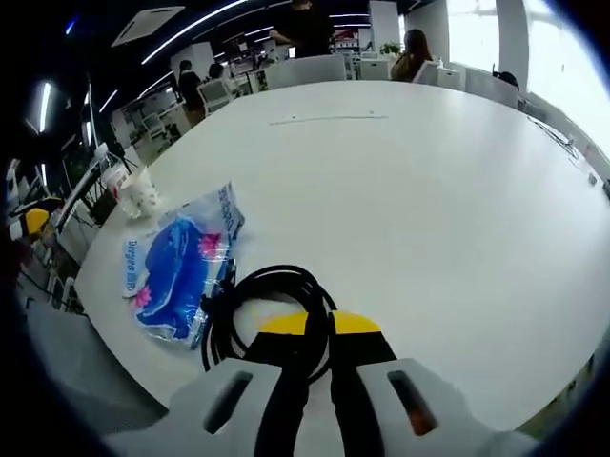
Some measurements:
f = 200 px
What's the range from the camera to the point at <167, 116>, in mm? Answer: 2901
What is the depth value of the point at <231, 86>, in mm? Answer: 2169
camera-to-point at <354, 64> minus camera-to-point at <266, 285>, in mm? Answer: 1980
Estimate how far from the lens the point at <430, 134> is. Use mm. Answer: 327
does the point at <331, 285> sit further than 80mm away from the lens Answer: yes
Estimate depth: the point at <340, 278>. Use mm. Answer: 169
